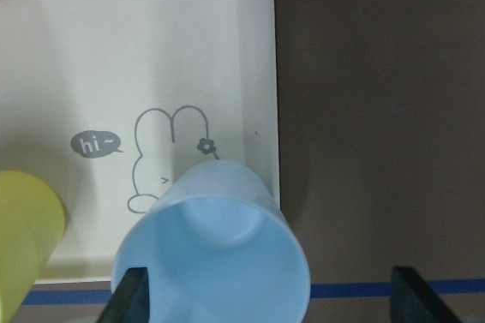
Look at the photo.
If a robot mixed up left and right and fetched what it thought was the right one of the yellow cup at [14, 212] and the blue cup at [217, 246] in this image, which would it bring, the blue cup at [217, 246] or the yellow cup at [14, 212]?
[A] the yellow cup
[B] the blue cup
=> A
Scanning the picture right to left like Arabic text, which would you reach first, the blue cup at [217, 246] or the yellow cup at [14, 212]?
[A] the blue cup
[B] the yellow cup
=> A
